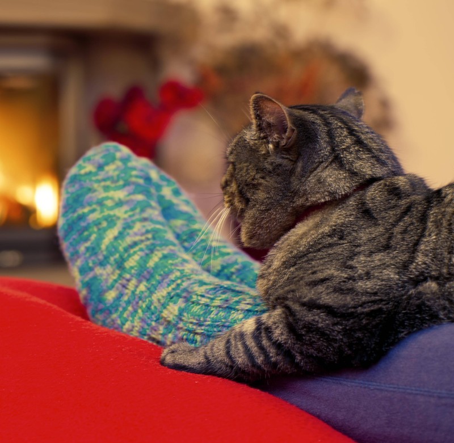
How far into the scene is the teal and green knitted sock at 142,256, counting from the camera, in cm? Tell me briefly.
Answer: It's about 76.9 centimeters away.
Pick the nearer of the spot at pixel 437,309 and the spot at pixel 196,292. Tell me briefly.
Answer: Looks like the spot at pixel 437,309.
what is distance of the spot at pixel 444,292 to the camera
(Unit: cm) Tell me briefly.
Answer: About 60.6 centimeters.
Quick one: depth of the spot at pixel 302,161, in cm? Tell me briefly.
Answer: About 67.4 centimeters from the camera.
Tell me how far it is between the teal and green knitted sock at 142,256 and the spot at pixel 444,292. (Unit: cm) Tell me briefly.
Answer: Best guess: 27.4 centimeters.
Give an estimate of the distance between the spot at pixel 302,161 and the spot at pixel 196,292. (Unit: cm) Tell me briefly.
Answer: About 13.1 centimeters apart.
